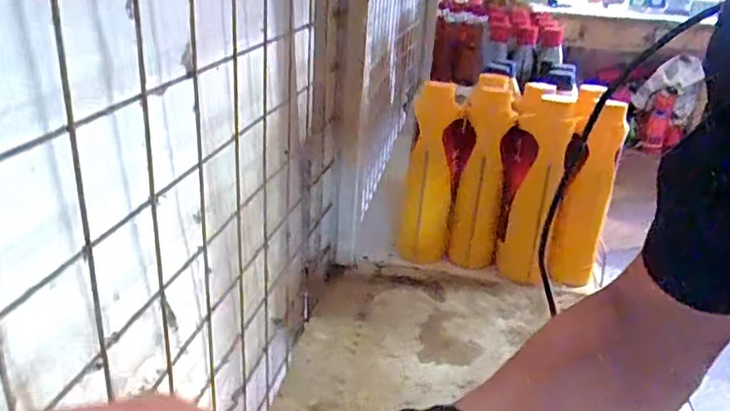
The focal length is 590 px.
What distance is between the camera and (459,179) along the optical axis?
0.758 metres

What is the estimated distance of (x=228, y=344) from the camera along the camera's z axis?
19.35 inches

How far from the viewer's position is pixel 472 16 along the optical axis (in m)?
1.766

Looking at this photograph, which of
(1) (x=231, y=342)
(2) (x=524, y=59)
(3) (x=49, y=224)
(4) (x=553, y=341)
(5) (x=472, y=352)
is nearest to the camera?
(3) (x=49, y=224)

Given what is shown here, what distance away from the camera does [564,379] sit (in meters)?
0.333

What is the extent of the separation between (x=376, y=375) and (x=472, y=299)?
0.187 meters

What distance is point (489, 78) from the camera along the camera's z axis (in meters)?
0.761

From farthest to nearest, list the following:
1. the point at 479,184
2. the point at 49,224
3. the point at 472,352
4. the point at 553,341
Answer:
the point at 479,184 > the point at 472,352 > the point at 553,341 > the point at 49,224

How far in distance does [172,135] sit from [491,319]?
17.55 inches

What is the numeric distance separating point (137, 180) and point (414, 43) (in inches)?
50.28

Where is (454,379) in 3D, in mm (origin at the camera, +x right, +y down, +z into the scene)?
(91, 176, 596)

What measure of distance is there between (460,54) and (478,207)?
1.170m

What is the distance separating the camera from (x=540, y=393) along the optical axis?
1.060ft

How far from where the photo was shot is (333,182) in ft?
2.418

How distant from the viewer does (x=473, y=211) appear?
776mm

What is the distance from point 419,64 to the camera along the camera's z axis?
164.5 cm

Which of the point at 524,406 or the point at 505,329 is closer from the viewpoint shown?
the point at 524,406

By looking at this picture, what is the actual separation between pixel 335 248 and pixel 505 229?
0.228 m

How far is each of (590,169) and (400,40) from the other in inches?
32.90

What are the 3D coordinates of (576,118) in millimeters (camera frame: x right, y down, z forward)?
(261, -107, 725)

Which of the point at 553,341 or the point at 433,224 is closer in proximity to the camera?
the point at 553,341

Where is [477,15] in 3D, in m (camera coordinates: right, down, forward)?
(0.339, -0.573, 1.770)

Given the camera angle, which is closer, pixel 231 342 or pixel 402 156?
pixel 231 342
